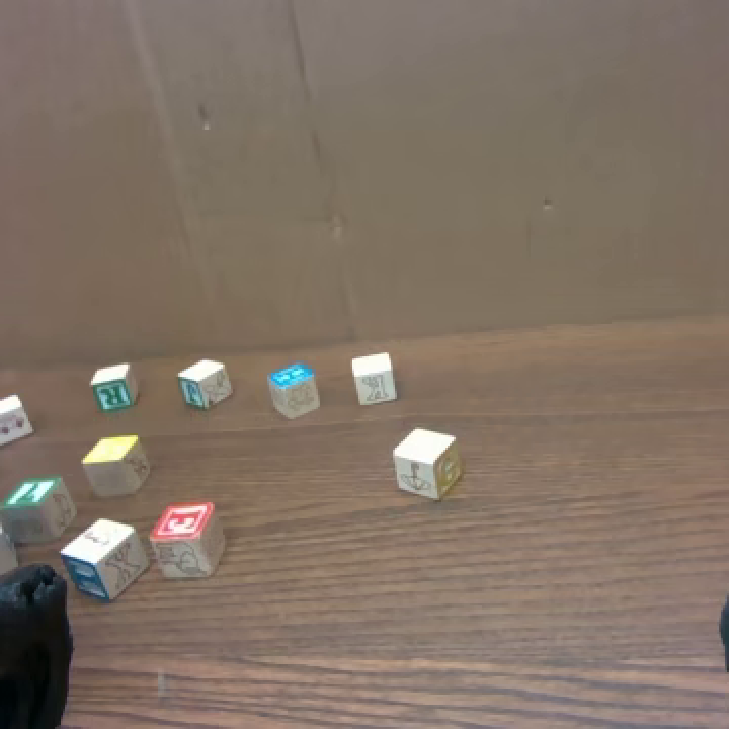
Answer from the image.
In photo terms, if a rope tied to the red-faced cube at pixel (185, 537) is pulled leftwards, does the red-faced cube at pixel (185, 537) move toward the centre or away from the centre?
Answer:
away from the centre
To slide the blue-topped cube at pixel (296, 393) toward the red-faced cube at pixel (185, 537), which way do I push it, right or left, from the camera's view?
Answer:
left
